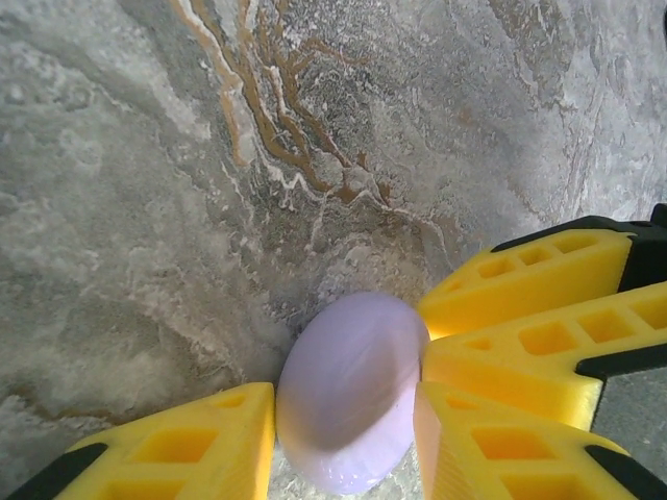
Check whether the distance from the camera to the case at pixel x=349, y=391 exceeds 16 cm.
a: Yes b: No
Answer: b
Check whether the distance from the camera to point x=489, y=274 exceeds 6 cm.
a: No b: Yes
Answer: b
Check whether the distance from the camera to point x=139, y=143 exceeds 5 cm.
a: Yes b: No
Answer: a
Check whether the distance from the camera to point x=464, y=268 exceeds 22 cm.
a: No b: Yes
Answer: a
Check whether the distance from the camera to point x=147, y=229 exceeds 4 cm.
a: No b: Yes
Answer: b
